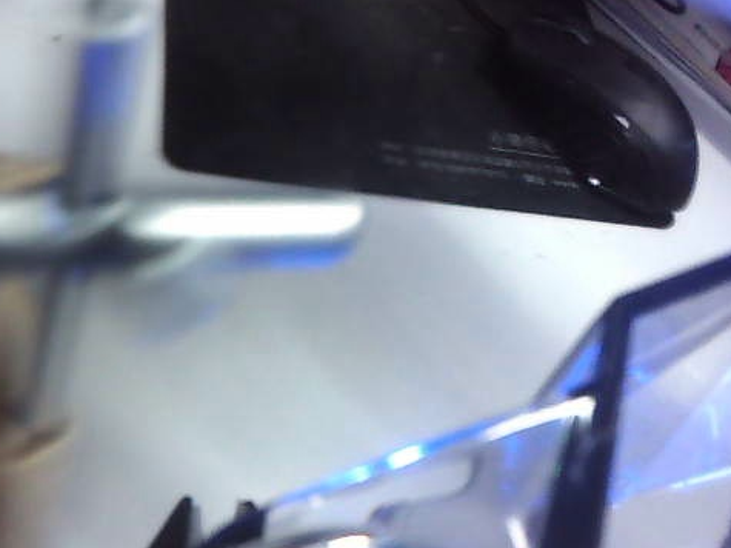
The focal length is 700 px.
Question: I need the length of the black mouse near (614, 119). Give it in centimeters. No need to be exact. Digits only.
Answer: 12

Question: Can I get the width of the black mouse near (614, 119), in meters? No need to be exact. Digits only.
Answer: 0.06

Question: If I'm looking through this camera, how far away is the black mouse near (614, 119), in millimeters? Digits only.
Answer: 320

